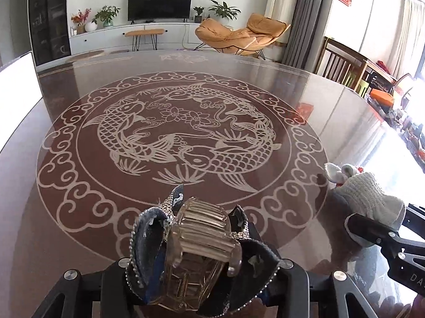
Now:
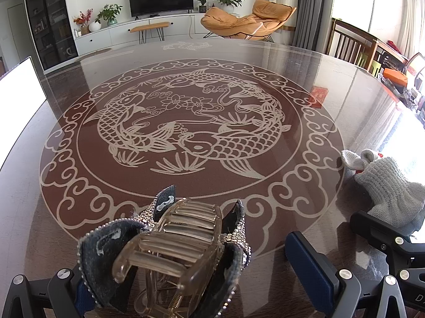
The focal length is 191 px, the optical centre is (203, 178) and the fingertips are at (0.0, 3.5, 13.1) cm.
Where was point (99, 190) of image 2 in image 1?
[101, 195]
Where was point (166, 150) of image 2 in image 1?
[167, 161]
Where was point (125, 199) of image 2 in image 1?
[129, 205]
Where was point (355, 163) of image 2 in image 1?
[336, 176]
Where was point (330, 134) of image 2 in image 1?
[316, 154]
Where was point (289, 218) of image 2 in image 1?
[279, 228]
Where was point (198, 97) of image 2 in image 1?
[196, 112]
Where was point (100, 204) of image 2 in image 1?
[103, 209]
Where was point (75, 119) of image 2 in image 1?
[73, 121]
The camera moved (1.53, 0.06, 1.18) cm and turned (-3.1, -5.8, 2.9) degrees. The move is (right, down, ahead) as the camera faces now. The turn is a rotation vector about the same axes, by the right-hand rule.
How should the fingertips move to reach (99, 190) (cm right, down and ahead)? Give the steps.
Match in image 1: (101, 195)
Lens distortion: significant, but it mostly cancels in the depth
With the camera's turn undone = (101, 195) rotated by (3.1, 5.8, -2.9) degrees = (126, 188)
Parallax in x = 126 - 99 = 27 px
Pixels from centre = 126 - 203 = -77 px
Depth = (focal length · move right - pixels from centre · move ahead) / parallax = (191 · 1.53 - (-77) · 1.18) / 27 = (292.23 - (-90.86)) / 27 = 383.09 / 27 = 14.2 cm
Right of the camera ≈ -8.6 cm
Down from the camera ≈ 1.0 cm
Offset = (right, down, depth) - fingertips = (-8.6, 1.0, 14.2) - (0.0, 3.5, 13.1) = (-8.6, -2.5, 1.1) cm
Between the fingers? no
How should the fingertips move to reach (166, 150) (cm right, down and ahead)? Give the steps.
Match in image 1: (167, 161)
Lens distortion: small
With the camera's turn undone = (167, 161) rotated by (3.1, 5.8, -2.9) degrees = (185, 152)
Parallax in x = 185 - 166 = 19 px
Pixels from centre = 185 - 203 = -18 px
Depth = (focal length · move right - pixels from centre · move ahead) / parallax = (191 · 1.53 - (-18) · 1.18) / 19 = (292.23 - (-21.24)) / 19 = 313.47 / 19 = 16.5 cm
Right of the camera = (x - centre x) · depth / focal length = (166 - 203) · 16.5 / 191 = -3.2 cm
Down from the camera = (y - centre y) · depth / focal length = (150 - 178) · 16.5 / 191 = -2.4 cm
Offset = (right, down, depth) - fingertips = (-3.2, -2.4, 16.5) - (0.0, 3.5, 13.1) = (-3.2, -5.9, 3.4) cm
Between the fingers? no
